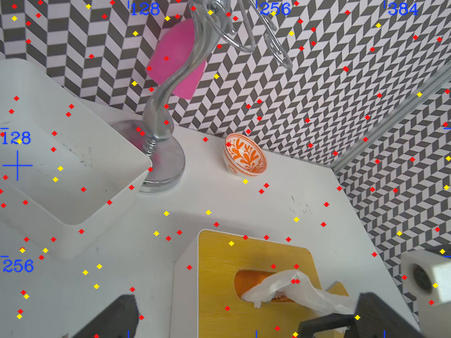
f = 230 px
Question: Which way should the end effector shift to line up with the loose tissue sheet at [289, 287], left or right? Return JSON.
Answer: {"answer": "right"}

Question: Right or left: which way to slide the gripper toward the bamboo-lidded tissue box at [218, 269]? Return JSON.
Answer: {"answer": "left"}

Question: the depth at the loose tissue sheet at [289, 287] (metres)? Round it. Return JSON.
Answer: {"answer_m": 0.28}

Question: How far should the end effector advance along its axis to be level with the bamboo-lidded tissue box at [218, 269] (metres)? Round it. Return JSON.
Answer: {"answer_m": 0.14}

